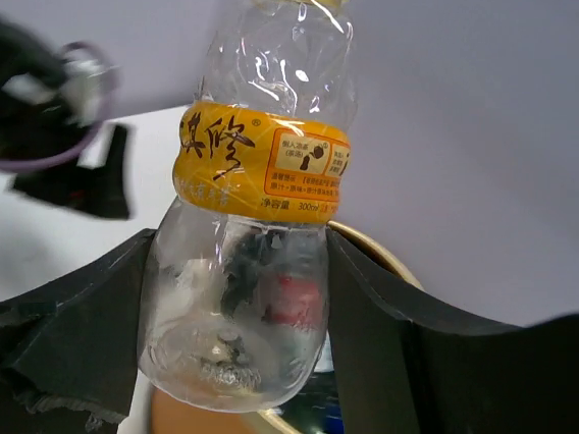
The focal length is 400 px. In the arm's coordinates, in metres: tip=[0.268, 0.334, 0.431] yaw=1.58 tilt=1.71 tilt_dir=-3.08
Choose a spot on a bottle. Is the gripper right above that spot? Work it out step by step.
Bottle: pixel (262, 251)
Where the gripper would land: (240, 240)
Offset right in the picture ≈ 0.000 m
Offset up in the picture ≈ -0.024 m
Picture right, in the arm's axes = (cos(yaw), sin(yaw)) = (cos(1.58), sin(1.58)) = (-0.009, 1.000)
Picture up, in the arm's axes = (-sin(yaw), cos(yaw)) = (-1.000, -0.009)
Move = offset right × picture right + offset up × picture up = 0.000 × (-0.009, 1.000) + (-0.024) × (-1.000, -0.009) = (0.024, 0.000) m
Target = tip + move = (0.268, 0.334) + (0.024, 0.000) = (0.292, 0.334) m
Length of the move = √(0.024² + 0.000²) = 0.024 m
Lined up (within 0.02 m)? 0.024 ≥ 0.02, so no
